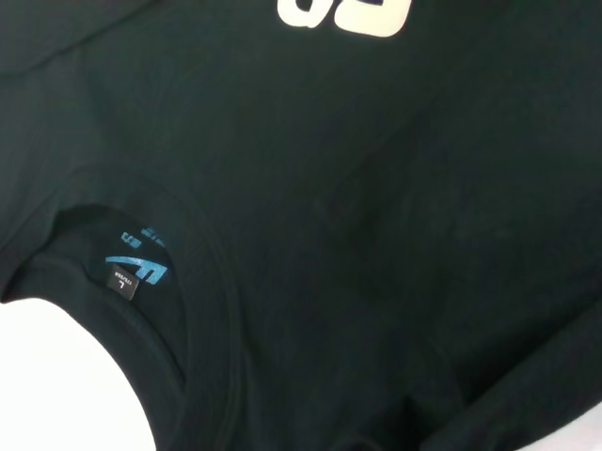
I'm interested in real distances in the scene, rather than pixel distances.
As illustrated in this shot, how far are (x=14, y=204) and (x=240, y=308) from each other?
18.1 centimetres

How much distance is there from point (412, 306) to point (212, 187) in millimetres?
117

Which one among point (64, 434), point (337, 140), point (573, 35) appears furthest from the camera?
point (64, 434)

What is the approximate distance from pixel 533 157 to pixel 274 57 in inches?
5.21

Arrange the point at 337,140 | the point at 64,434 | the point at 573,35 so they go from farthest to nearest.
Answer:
the point at 64,434 > the point at 337,140 > the point at 573,35

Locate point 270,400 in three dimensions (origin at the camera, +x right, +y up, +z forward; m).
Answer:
(-0.015, -0.073, 0.242)

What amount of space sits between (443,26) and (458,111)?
0.04 meters

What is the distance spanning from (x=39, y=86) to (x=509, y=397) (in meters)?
0.32

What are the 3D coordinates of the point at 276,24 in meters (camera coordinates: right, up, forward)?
(-0.015, 0.099, 0.280)

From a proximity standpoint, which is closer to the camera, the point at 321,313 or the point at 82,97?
the point at 321,313

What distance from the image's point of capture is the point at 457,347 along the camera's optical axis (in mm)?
209

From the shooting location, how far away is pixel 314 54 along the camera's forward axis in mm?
265

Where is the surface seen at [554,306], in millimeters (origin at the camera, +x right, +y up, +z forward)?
(85, -27, 196)

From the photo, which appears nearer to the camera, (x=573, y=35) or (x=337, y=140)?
(x=573, y=35)

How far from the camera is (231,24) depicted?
0.29 meters

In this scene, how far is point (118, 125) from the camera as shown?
0.32 meters

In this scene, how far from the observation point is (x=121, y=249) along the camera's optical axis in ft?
0.98

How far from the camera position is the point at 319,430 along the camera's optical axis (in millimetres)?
229

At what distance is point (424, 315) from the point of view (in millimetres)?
217

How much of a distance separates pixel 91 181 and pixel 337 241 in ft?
0.52

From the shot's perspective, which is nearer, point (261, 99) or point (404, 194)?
point (404, 194)

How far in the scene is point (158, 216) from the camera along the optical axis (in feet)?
0.96

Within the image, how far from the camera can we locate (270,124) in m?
0.27
